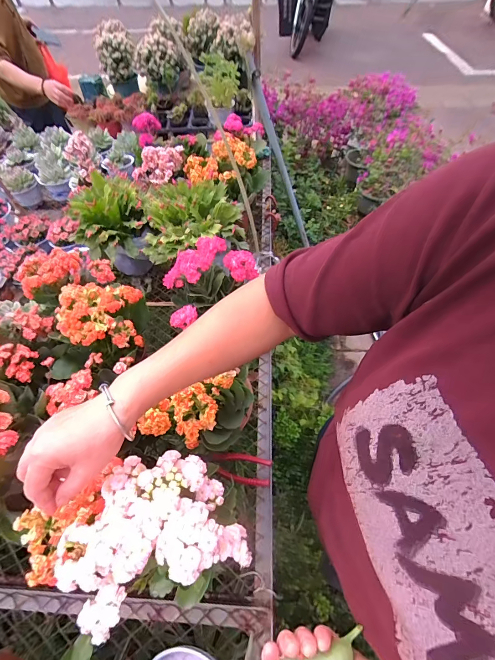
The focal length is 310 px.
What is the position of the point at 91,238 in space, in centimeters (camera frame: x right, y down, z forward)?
(-37.9, -22.3, 75.8)

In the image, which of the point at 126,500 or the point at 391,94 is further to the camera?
the point at 391,94

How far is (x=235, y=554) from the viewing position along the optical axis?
0.36m

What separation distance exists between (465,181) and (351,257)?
88 millimetres

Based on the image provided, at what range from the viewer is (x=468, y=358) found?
19.2 centimetres

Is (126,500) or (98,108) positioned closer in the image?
(126,500)

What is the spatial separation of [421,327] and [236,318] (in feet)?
0.62

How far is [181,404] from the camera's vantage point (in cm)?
44.0

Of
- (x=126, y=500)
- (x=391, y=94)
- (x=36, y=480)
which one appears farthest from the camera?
(x=391, y=94)

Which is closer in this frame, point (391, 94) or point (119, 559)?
point (119, 559)

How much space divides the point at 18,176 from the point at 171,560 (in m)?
1.22

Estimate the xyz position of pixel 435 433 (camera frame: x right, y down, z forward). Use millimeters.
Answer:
(123, 68, 205)

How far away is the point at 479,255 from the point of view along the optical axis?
0.18 meters

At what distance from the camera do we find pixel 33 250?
0.86 meters

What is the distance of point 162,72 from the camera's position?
1264 millimetres

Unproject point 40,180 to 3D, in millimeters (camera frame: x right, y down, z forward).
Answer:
(-699, -505, 1051)

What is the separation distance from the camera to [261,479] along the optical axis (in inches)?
23.62

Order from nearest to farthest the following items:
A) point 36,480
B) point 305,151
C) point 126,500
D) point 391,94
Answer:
point 36,480 → point 126,500 → point 391,94 → point 305,151

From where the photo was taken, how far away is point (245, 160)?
0.83 metres

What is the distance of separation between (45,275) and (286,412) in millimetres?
667

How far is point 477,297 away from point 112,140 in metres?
1.39

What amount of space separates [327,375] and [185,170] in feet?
3.03

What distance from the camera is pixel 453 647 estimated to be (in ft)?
0.61
